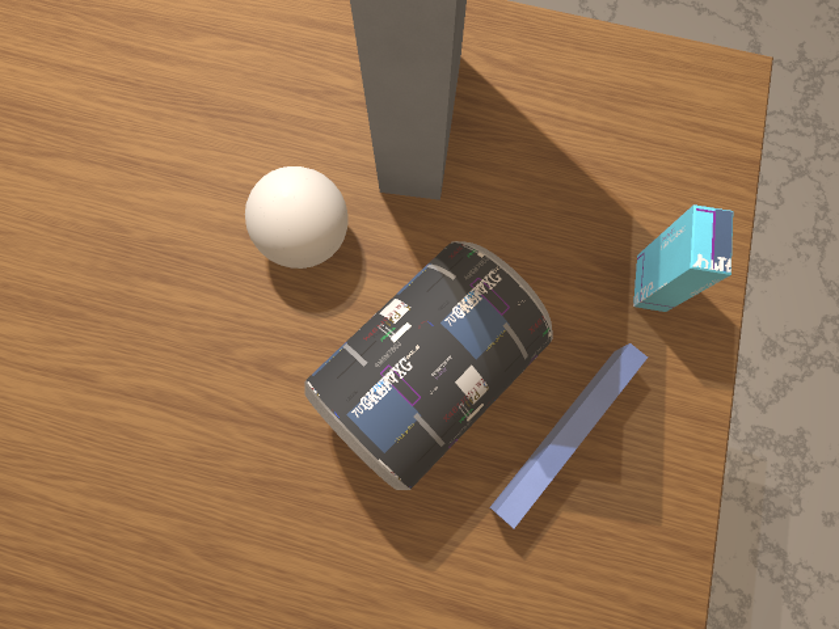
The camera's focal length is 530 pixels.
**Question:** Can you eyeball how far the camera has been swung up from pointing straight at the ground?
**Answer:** roughly 14°

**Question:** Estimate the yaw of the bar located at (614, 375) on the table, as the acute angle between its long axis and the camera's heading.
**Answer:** roughly 42°

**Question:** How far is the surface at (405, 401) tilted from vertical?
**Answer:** roughly 76°

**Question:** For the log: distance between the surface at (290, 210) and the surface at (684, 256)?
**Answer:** roughly 19.7 cm

